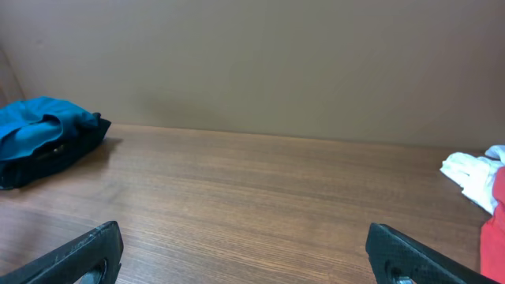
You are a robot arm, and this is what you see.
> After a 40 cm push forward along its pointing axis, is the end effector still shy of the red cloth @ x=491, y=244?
No
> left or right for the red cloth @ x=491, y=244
Right
